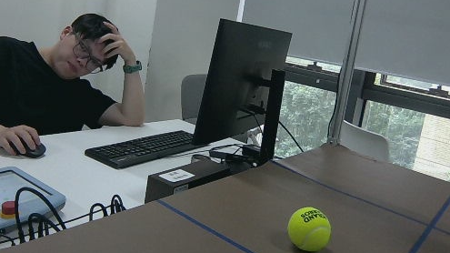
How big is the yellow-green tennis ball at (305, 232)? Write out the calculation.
Physical size ≈ 6.7 cm
Opposite edges: (294, 244), (324, 214)
Size in the image = sqrt((324 - 294)^2 + (244 - 214)^2) = 42 px
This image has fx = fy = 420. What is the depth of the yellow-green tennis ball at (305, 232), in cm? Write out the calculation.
Distance from the camera = focal length * physical size / size in the image = 420 * 6.7 / 42 = 67.0 cm
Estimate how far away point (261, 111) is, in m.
1.295
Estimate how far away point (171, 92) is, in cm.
258.3
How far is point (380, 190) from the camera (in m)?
1.037
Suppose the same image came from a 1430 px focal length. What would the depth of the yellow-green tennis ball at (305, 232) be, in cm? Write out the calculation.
Distance from the camera = focal length * physical size / size in the image = 1430 * 6.7 / 42 = 228.1 cm
